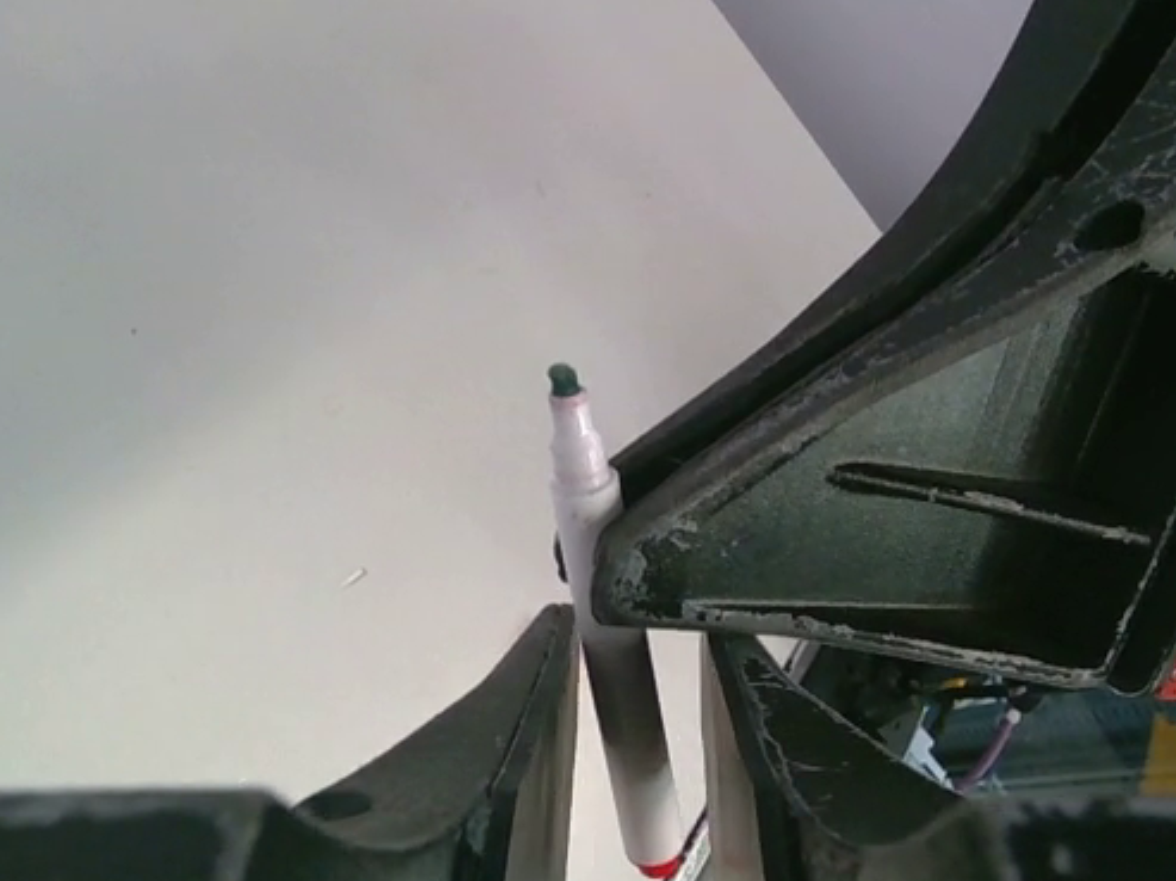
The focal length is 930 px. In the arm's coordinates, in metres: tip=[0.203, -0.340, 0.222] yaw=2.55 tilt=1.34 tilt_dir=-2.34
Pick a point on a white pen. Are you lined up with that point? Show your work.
White pen: pixel (588, 497)
Spot straight below the gripper: (632, 628)
Error right in the picture ≈ -0.027 m
Error up in the picture ≈ 0.006 m
Picture right, in the arm's axes = (cos(yaw), sin(yaw)) = (cos(2.55), sin(2.55)) = (-0.830, 0.558)
Picture up, in the arm's axes = (-sin(yaw), cos(yaw)) = (-0.558, -0.830)
Move = error right × picture right + error up × picture up = -0.027 × (-0.830, 0.558) + 0.006 × (-0.558, -0.830) = (0.019, -0.020) m
Target = tip + move = (0.203, -0.340) + (0.019, -0.020) = (0.222, -0.360) m
Length of the move = √(0.019² + (-0.020)²) = 0.028 m
Lined up (within 0.02 m)? 0.028 ≥ 0.02, so no
